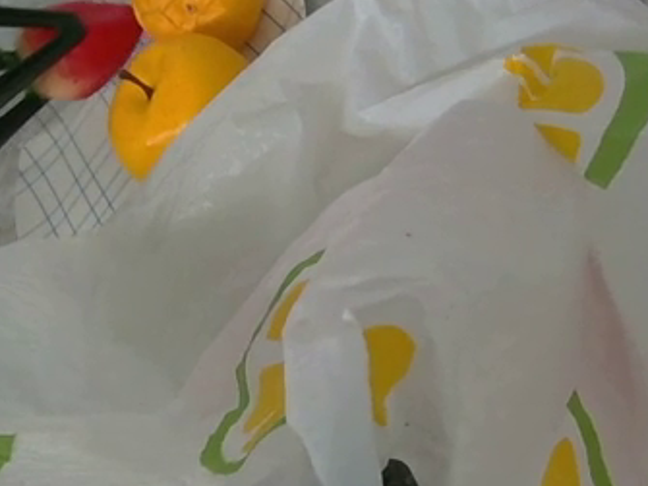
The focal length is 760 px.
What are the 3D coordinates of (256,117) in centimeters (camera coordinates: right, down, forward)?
(-2.5, -4.8, 28.7)

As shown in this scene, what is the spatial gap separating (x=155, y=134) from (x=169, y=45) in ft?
0.139

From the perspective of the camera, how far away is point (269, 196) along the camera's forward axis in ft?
0.925

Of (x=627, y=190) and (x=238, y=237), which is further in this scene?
(x=238, y=237)

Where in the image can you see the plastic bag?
[542,264]

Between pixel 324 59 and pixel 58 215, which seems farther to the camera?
pixel 58 215

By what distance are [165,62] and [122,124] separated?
37 millimetres

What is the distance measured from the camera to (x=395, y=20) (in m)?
0.264

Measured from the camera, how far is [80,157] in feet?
1.639

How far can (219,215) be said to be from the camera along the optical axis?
11.38 inches

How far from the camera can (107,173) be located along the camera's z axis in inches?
18.71

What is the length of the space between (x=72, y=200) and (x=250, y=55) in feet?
0.528

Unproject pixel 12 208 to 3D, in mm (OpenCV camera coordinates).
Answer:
(-222, -25, 548)

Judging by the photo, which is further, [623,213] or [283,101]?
[283,101]

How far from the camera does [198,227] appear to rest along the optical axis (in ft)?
0.955

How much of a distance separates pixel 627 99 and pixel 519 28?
0.191 feet

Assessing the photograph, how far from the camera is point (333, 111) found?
10.79 inches

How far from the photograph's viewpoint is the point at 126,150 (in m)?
0.357
